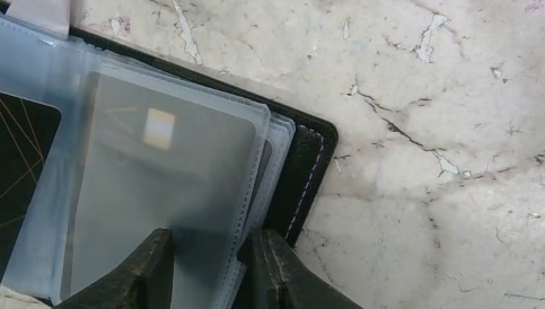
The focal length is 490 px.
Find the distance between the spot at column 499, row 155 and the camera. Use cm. approx. 13.2 centimeters
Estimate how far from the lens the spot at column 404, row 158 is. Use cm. approx. 13.7 centimeters
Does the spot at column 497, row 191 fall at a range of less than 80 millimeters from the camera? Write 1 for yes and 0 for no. 0
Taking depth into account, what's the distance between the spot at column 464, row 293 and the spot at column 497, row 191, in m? approx. 0.032 meters
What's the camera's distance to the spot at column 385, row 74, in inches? approx. 5.2 inches
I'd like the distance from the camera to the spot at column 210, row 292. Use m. approx. 0.151 meters
